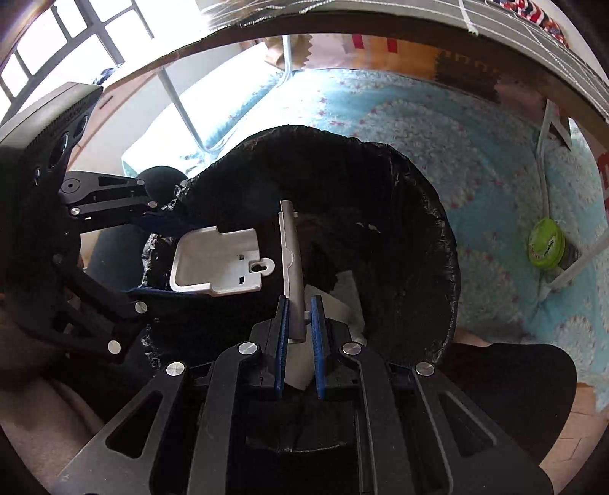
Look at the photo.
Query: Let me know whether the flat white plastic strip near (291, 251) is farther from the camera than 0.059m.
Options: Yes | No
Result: Yes
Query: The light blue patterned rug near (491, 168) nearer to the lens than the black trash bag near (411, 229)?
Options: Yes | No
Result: No
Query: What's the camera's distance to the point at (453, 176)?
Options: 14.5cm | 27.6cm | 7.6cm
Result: 27.6cm
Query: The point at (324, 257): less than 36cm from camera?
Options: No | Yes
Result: Yes
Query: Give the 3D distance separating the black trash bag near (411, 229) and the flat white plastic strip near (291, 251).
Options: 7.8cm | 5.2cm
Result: 7.8cm
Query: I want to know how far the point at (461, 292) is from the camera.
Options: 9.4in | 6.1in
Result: 9.4in
